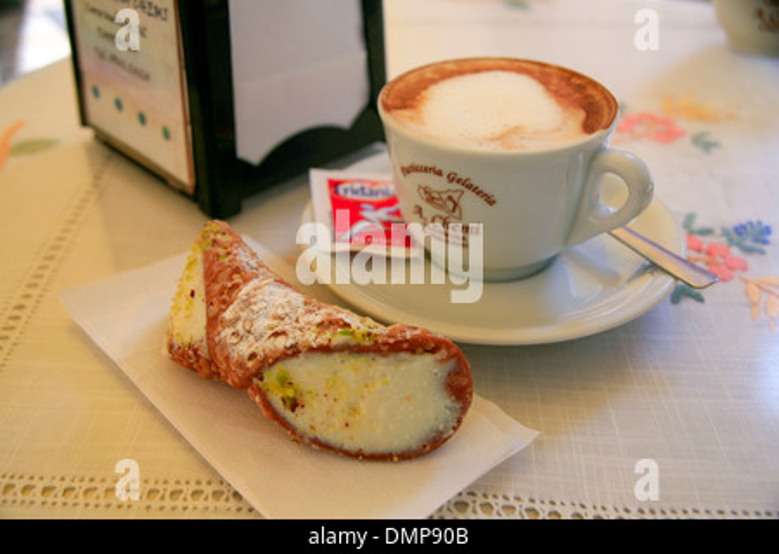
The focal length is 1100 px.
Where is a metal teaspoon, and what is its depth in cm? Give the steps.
Pixel: (665, 258)
Endpoints: (610, 231), (710, 284)
Size in the image = √((710 - 610)² + (284 - 231)²) = 113 px
Real size ≈ 4.6 cm
Distance = focal length · real size / size in the image = 1100 · 4.6 / 113 = 44.8 cm
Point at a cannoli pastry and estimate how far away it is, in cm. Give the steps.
Pixel: (314, 357)
Endpoints: (179, 288), (456, 430)
Size in the image = √((456 - 179)² + (430 - 288)²) = 311 px
Real size ≈ 10.5 cm
Distance = focal length · real size / size in the image = 1100 · 10.5 / 311 = 37.1 cm
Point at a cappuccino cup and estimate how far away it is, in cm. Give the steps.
Pixel: (506, 161)
Endpoints: (385, 127), (648, 203)
Size in the image = √((648 - 385)² + (203 - 127)²) = 274 px
Real size ≈ 10.8 cm
Distance = focal length · real size / size in the image = 1100 · 10.8 / 274 = 43.4 cm
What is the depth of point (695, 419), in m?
0.401
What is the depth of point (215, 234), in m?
0.420
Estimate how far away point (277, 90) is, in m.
0.511
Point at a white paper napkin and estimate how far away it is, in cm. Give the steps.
Pixel: (260, 438)
Endpoints: (63, 300), (447, 497)
Size in the image = √((447 - 63)² + (497 - 300)²) = 432 px
Real size ≈ 14.8 cm
Distance = focal length · real size / size in the image = 1100 · 14.8 / 432 = 37.7 cm
